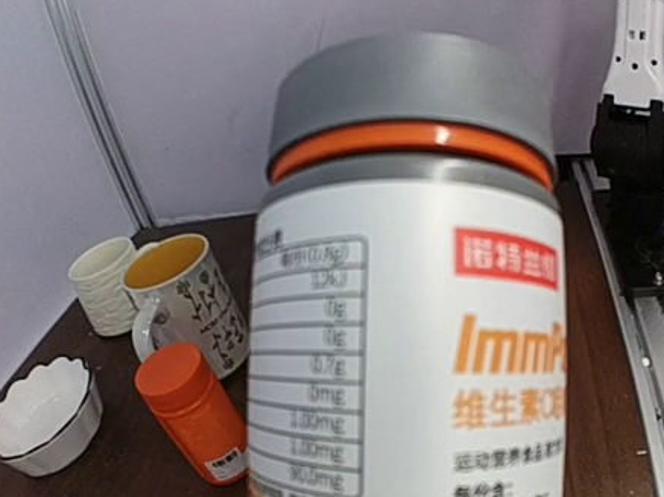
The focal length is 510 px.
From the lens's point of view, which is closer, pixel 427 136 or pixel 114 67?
pixel 427 136

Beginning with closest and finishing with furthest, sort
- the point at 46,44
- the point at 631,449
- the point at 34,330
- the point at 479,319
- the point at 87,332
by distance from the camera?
the point at 479,319 → the point at 631,449 → the point at 87,332 → the point at 34,330 → the point at 46,44

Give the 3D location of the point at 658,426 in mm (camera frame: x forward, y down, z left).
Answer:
(291, 124, -226)

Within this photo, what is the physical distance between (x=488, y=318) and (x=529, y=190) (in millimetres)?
20

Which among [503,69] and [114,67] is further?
[114,67]

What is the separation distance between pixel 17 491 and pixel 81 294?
24.1cm

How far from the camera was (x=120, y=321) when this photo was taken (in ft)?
1.881

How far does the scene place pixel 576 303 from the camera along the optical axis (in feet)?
1.388

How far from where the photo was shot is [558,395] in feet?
0.212

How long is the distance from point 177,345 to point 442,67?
322 millimetres

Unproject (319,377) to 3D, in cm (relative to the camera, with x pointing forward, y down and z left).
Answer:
(6.1, 1.6, 0.2)

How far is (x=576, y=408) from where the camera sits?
331 millimetres

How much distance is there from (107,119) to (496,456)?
35.64 inches

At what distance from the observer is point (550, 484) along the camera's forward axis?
6.1 centimetres

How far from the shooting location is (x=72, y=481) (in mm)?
401

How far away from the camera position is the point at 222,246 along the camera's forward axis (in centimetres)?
70.5

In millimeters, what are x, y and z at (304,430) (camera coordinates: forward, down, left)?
(61, 23, 4)

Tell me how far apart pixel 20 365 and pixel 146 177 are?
1.329 ft

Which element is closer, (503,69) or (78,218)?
(503,69)

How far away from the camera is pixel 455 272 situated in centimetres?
6.0

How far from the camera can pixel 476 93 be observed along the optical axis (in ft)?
0.222

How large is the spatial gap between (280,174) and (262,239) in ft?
0.033

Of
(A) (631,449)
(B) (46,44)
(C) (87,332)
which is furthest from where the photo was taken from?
(B) (46,44)
